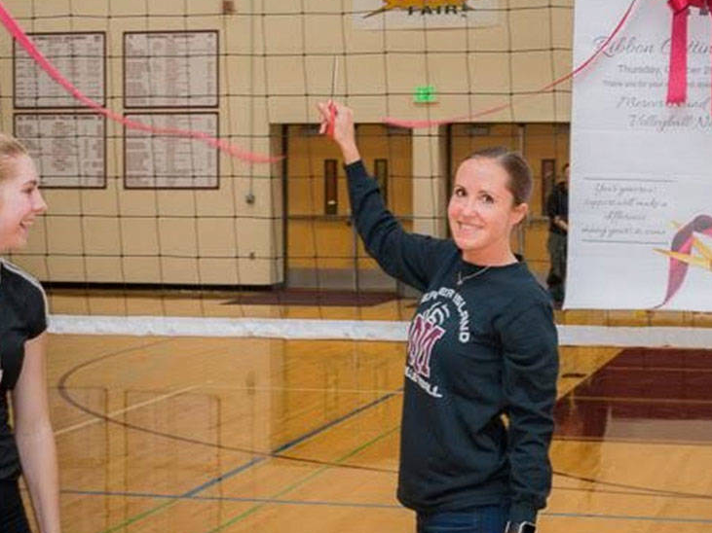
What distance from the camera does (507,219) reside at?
3.32 meters

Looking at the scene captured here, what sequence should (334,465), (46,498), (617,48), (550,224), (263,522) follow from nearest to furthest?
(46,498)
(617,48)
(263,522)
(334,465)
(550,224)

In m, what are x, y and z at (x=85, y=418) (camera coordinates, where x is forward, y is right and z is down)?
(9.77, -1.61, 0.91)

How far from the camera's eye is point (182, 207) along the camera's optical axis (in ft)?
56.7

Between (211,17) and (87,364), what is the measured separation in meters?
5.55

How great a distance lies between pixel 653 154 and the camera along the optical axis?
16.6 feet

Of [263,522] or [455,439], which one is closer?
[455,439]

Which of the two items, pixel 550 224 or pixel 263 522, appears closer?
pixel 263 522

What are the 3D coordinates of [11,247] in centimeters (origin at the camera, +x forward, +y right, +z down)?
(309, -65, -4)

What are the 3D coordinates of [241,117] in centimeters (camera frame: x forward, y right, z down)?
(1700, -119, -155)

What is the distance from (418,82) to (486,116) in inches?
33.8

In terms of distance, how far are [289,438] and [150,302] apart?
6753mm

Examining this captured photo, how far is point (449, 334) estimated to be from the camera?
129 inches

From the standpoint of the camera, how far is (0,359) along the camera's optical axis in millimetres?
3024

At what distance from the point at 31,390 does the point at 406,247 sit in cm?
91

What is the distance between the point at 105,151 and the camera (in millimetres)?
17211

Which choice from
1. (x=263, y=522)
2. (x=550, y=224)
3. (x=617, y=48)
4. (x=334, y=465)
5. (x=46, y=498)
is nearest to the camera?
(x=46, y=498)

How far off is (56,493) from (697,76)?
259 cm

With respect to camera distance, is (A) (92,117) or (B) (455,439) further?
(A) (92,117)

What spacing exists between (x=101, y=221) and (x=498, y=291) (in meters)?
14.5

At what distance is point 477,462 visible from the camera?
10.6 ft

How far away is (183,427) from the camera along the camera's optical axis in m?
9.48

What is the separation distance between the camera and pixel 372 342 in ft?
47.4
